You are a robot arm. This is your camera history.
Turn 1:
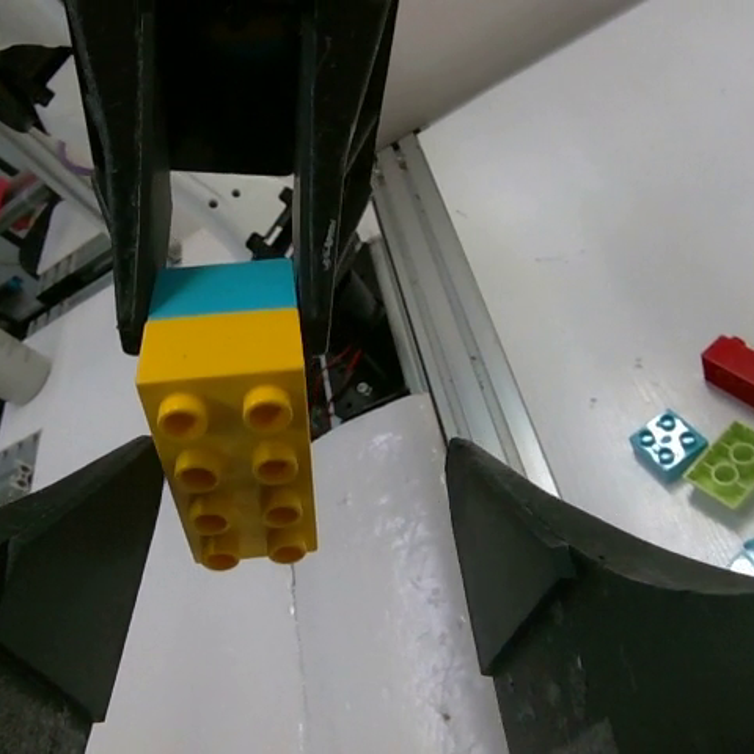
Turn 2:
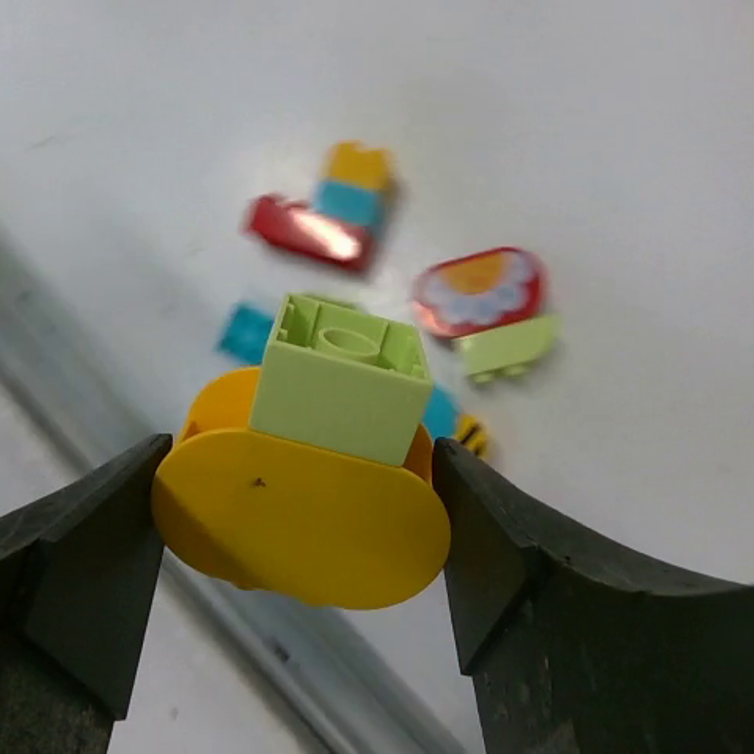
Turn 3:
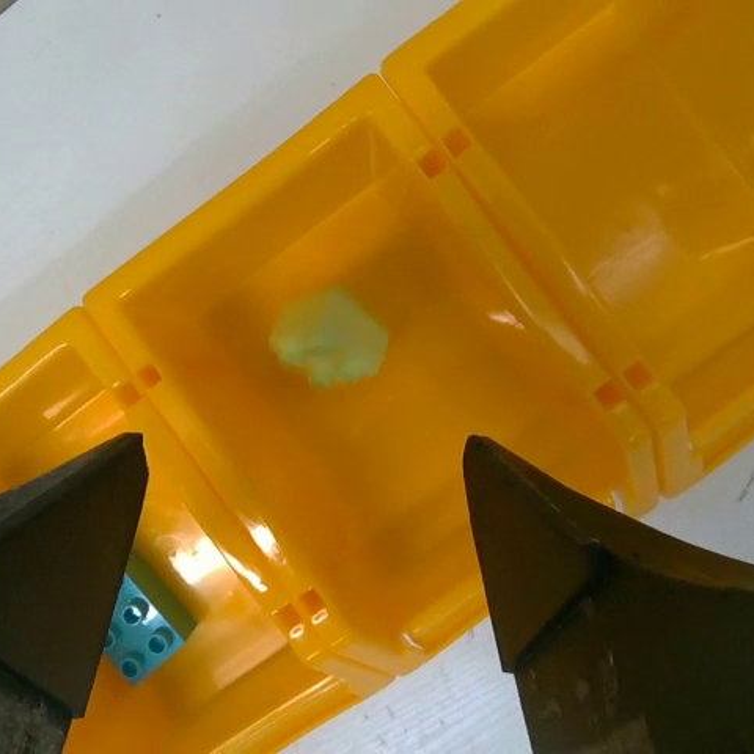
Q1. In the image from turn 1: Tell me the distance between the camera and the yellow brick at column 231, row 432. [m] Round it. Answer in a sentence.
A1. The distance from the camera to the yellow brick at column 231, row 432 is 0.12 m.

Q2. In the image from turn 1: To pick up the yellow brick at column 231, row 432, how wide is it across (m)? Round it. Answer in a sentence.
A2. The yellow brick at column 231, row 432 measures 0.03 m across.

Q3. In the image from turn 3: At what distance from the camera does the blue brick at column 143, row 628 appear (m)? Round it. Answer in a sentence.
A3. In camera coordinates, the blue brick at column 143, row 628 has a depth of 0.26 m.

